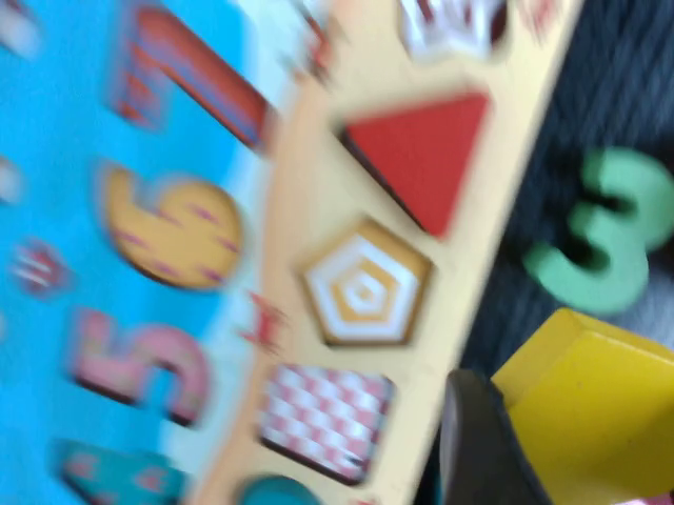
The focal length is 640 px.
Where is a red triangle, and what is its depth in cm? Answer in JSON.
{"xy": [425, 148], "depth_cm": 15.3}
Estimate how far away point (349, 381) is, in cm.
17.0
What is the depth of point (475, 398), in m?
0.099
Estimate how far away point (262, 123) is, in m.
0.157
